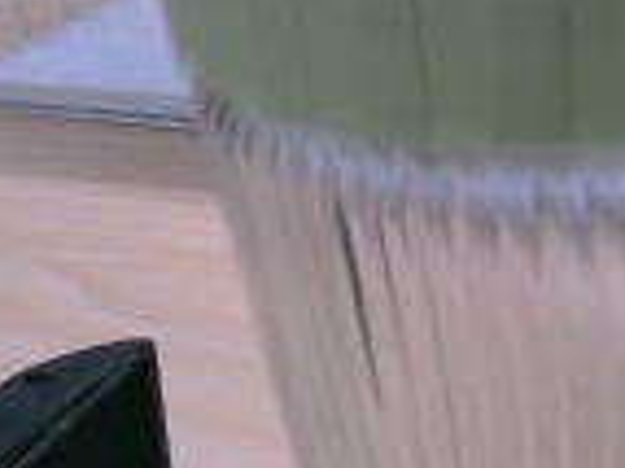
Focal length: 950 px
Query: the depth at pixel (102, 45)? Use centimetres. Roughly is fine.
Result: ~47 centimetres
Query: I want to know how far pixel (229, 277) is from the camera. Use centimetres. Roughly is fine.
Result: ~29 centimetres
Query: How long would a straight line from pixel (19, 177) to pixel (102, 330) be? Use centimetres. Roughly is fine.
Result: ~11 centimetres
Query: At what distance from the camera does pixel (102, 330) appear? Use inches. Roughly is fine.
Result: ~11 inches
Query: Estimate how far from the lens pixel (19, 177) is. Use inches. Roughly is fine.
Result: ~15 inches
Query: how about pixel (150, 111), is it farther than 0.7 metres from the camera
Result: no
